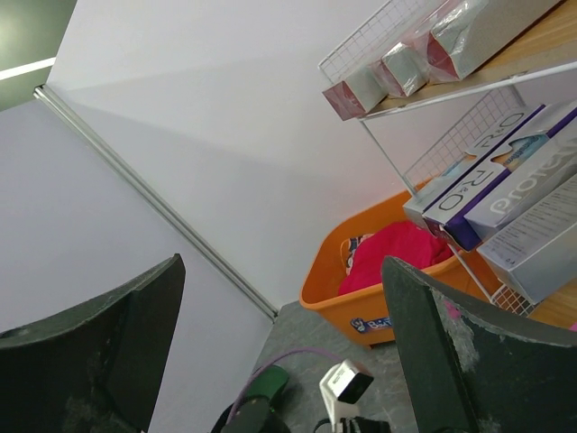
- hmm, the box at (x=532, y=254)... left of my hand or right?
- Right.
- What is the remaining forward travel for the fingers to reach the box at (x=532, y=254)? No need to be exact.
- About 5 cm.
